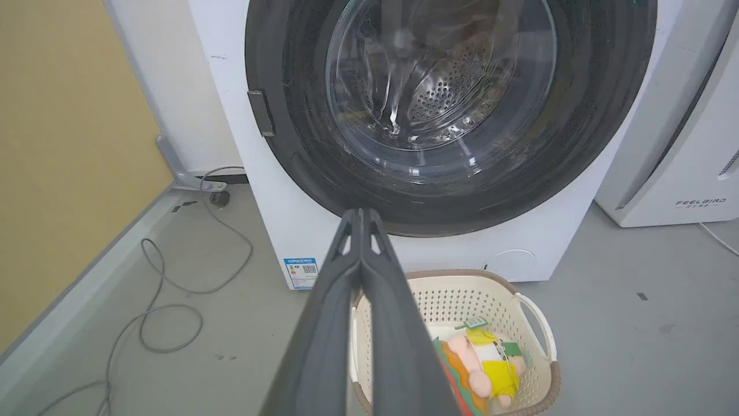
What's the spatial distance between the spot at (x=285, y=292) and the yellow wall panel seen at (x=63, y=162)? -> 642 mm
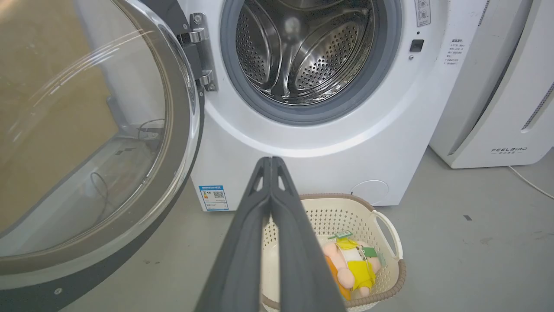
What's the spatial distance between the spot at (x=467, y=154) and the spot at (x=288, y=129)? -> 716 mm
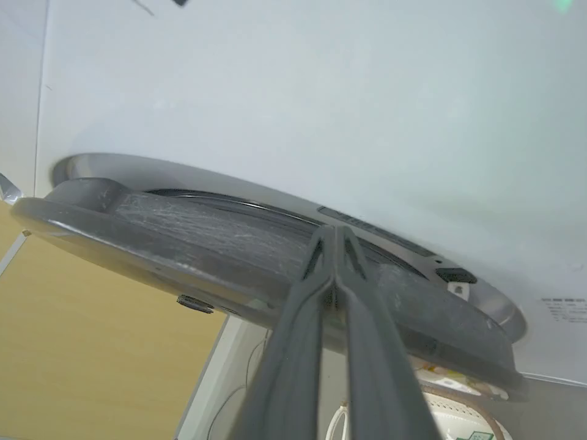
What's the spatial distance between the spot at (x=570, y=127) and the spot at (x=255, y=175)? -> 110 mm
